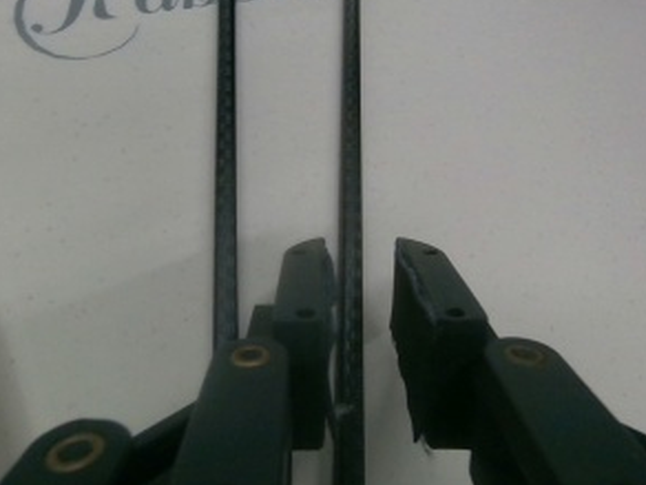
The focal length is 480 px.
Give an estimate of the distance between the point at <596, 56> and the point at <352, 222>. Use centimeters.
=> Around 12.7 cm
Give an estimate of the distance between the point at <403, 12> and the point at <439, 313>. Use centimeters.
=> Around 12.2 cm
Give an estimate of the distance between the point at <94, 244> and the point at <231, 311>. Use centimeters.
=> Around 3.4 cm
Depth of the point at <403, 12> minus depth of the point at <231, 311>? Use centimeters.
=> Around 5.1 cm
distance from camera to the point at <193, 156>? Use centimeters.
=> Around 11.9 cm
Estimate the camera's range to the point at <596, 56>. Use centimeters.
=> Around 17.9 cm
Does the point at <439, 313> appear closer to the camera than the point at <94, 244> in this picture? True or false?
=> True
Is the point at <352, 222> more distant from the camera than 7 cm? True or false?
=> True
